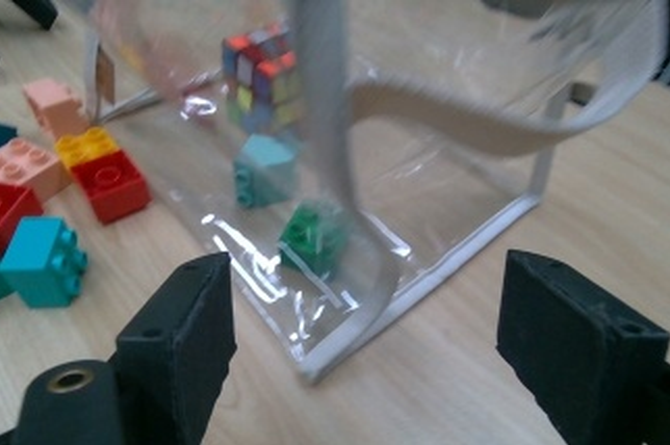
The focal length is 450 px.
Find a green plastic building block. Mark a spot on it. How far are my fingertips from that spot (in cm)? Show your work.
Where the fingertips would meet: at (364, 276), depth ≈ 11.2 cm
Green plastic building block: at (315, 233), depth ≈ 23.9 cm
Forward = object depth - fingertip depth = 23.9 - 11.2 = 12.7 cm
Right of the fingertips ≈ -1.6 cm
Down from the fingertips ≈ -1.5 cm
Total distance = √(forward² + right² + down²) = √(12.7² + (-1.6)² + (-1.5)²) = 12.9 cm
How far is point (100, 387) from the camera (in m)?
0.061
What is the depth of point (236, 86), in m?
0.302
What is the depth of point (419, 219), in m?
0.282
